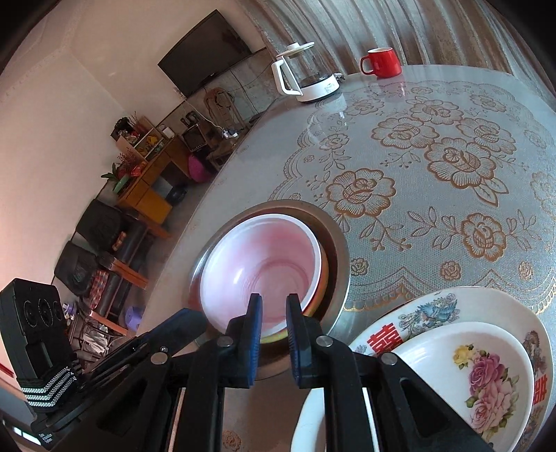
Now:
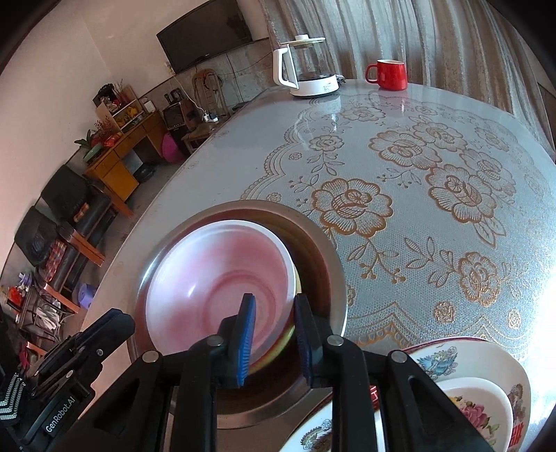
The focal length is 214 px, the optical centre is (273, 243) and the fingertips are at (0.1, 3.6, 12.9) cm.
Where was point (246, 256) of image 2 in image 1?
[280, 243]
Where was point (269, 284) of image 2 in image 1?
[301, 264]
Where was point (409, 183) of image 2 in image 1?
[409, 163]
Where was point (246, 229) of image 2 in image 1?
[278, 220]
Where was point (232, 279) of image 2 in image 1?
[270, 264]
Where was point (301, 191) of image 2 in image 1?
[317, 188]
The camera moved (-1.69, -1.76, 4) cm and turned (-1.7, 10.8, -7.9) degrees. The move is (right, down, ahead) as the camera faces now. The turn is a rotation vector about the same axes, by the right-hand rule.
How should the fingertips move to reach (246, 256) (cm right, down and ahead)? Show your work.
Same point in image 1: (280, 243)
Lens distortion: small
Without the rotation = (280, 243) rotated by (1.7, -10.8, 7.9) degrees = (240, 235)
Parallax in y = 235 - 256 = -21 px
Pixels from centre = 235 - 243 = -8 px
Depth = (focal length * move down - pixels from centre * move ahead) / parallax = (214 * (-1.76) - (-8) * 4) / (-21) = (-376.64 - (-32)) / (-21) = -344.64 / (-21) = 16.4 cm
Right of the camera = (x - centre x) * depth / focal length = (246 - 273) * 16.4 / 214 = -2.1 cm
Down from the camera = (y - centre y) * depth / focal length = (256 - 243) * 16.4 / 214 = 1.0 cm
From the fingertips = (right, down, depth) - fingertips = (-2.1, 1.0, 16.4) - (0.1, 3.6, 12.9) = (-2.2, -2.6, 3.5) cm
Between the fingers? no
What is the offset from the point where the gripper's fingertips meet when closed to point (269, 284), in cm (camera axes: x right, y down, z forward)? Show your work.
Same point in image 1: (301, 264)
Lens distortion: small
Without the rotation = (301, 264) rotated by (1.7, -10.8, 7.9) degrees = (258, 258)
Parallax in y = 258 - 284 = -26 px
Pixels from centre = 258 - 243 = 15 px
Depth = (focal length * move down - pixels from centre * move ahead) / parallax = (214 * (-1.76) - 15 * 4) / (-26) = (-376.64 - 60) / (-26) = -436.64 / (-26) = 16.8 cm
Right of the camera = (x - centre x) * depth / focal length = (269 - 273) * 16.8 / 214 = -0.3 cm
Down from the camera = (y - centre y) * depth / focal length = (284 - 243) * 16.8 / 214 = 3.2 cm
From the fingertips = (right, down, depth) - fingertips = (-0.3, 3.2, 16.8) - (0.1, 3.6, 12.9) = (-0.4, -0.4, 3.9) cm
Between the fingers? no
